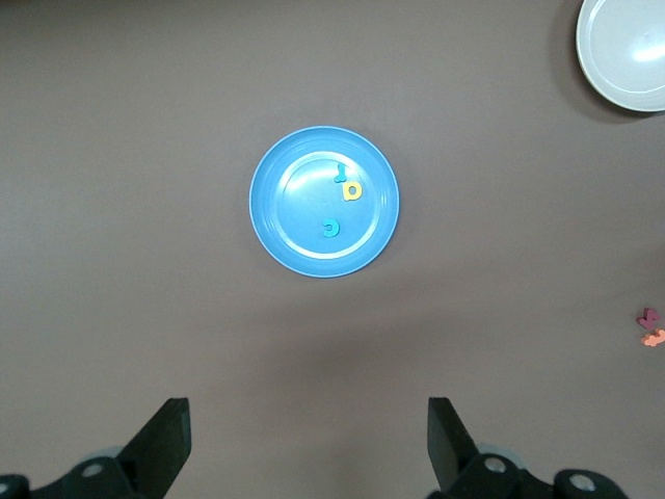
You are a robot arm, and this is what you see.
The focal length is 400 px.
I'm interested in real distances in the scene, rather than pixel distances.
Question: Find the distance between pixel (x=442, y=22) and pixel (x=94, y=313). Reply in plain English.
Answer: Roughly 626 mm.

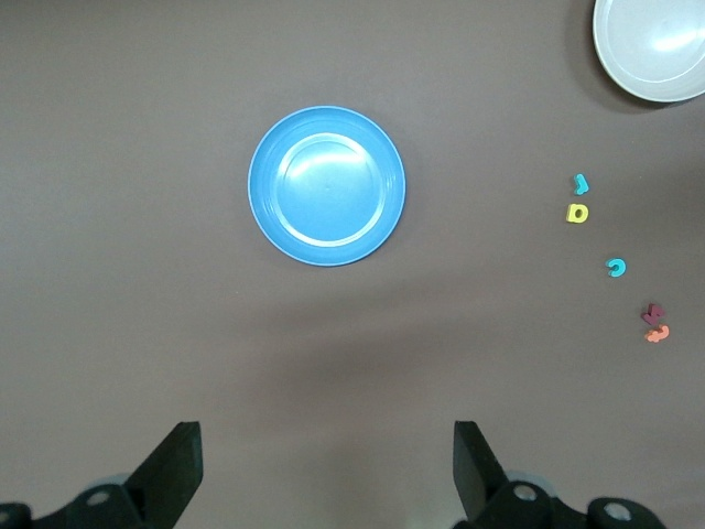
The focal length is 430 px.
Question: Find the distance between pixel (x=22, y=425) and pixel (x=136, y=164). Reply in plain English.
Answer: Roughly 414 mm.

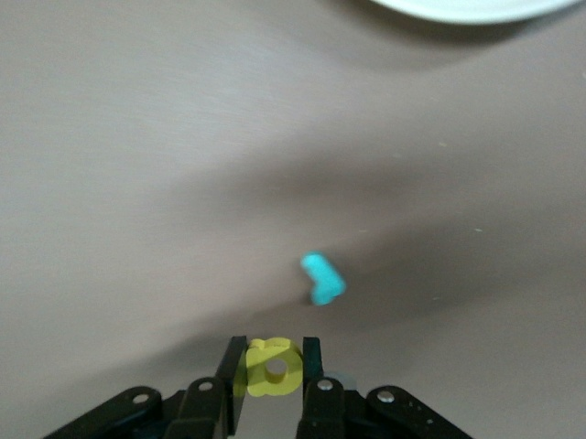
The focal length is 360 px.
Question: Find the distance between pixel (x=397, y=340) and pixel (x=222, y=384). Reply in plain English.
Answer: Roughly 108 mm.

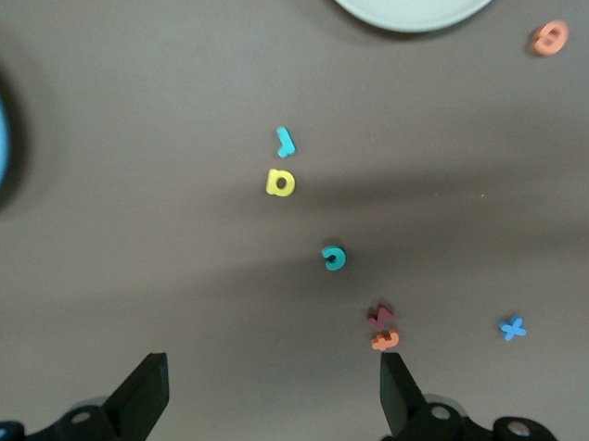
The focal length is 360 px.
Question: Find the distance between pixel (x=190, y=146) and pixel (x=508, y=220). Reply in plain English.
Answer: Roughly 326 mm.

